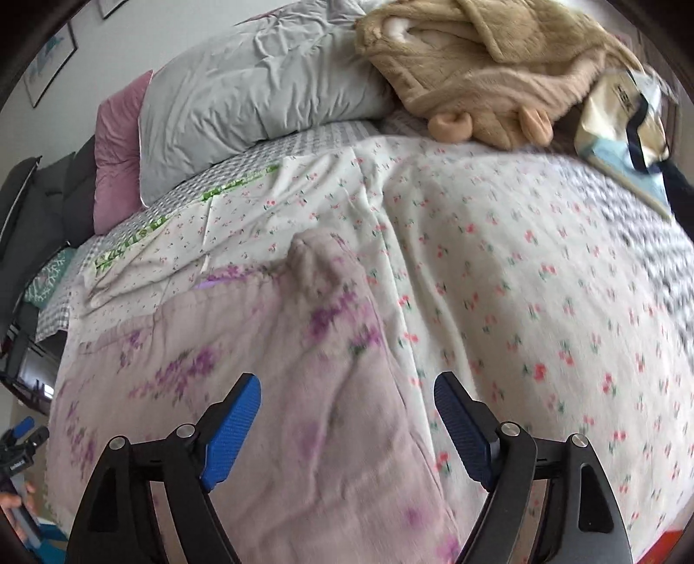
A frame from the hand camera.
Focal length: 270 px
**Question:** Using depth, how far is point <405, 379> from point <126, 252> (centimetres)? Leave out the unit.
**Answer:** 53.8

**Question:** Looking at this photo, is point <405, 379> farther from the camera than point <126, 252>? Reply YES or NO.
**Answer:** NO.

**Question:** Tell me the distance between the camera and point <257, 82>. [centimetres] Leave out the unit.
**Answer:** 47.3

**Question:** Range to point <395, 472> (centimetres)? Leave out the unit.
**Answer:** 11.7

**Question:** Is point <509, 450> or is point <477, 159> the farther one from the camera?
**Answer:** point <477, 159>

**Question:** I'd like the distance from the camera to point <144, 436>. [centimetres] Leave out the unit.
**Answer:** 16.6

**Question:** Roughly how far is point <144, 436> from point <257, 82> in the actual scene (centimetres)? Leave out the unit.
**Answer:** 74.3

